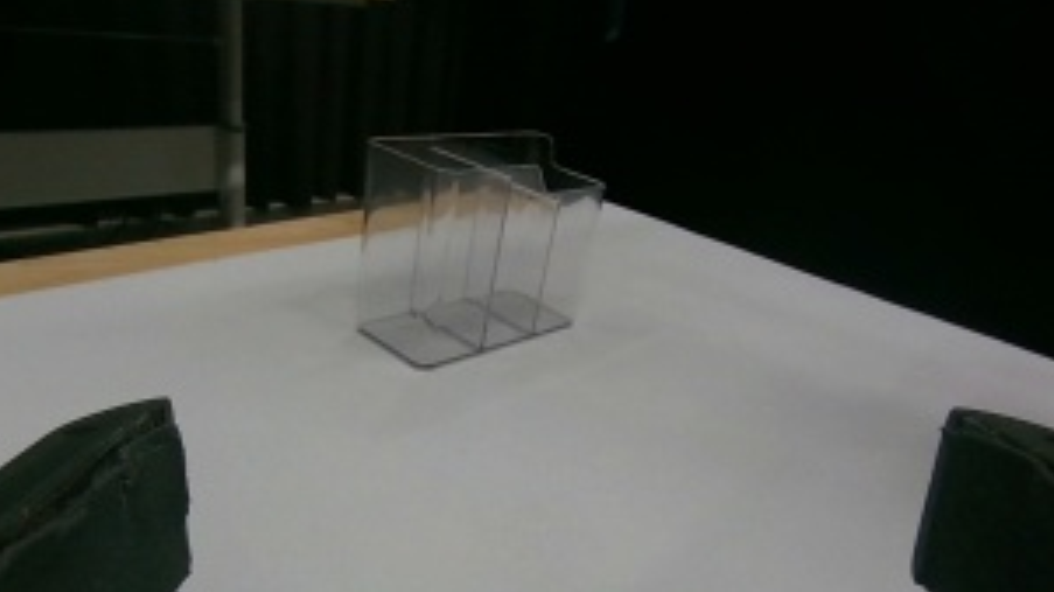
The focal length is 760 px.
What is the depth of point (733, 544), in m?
0.302
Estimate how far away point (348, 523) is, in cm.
27.9
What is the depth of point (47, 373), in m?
0.335
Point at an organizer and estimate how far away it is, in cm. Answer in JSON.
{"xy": [481, 215], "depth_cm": 36.6}
